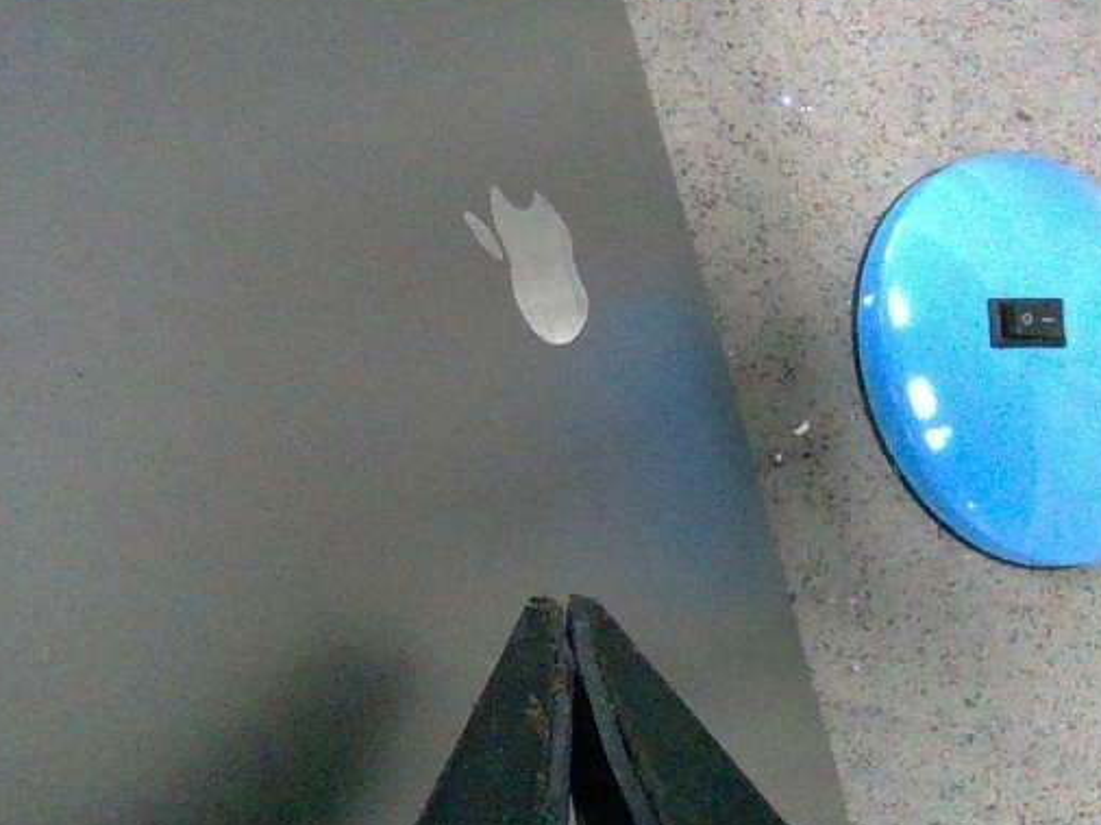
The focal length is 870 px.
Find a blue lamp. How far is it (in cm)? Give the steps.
Location: (1012, 279)
Endpoints: (1009, 155), (1009, 560)
Size in the image = 560 - 155 = 405 px
Actual size: about 13.7 cm
Distance from the camera = focal length * actual size / size in the image = 870 * 13.7 / 405 = 29.4 cm
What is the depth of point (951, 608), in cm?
26.9
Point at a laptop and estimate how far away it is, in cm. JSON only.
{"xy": [266, 338], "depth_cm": 11.3}
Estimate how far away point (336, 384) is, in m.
0.12
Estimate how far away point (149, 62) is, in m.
0.11
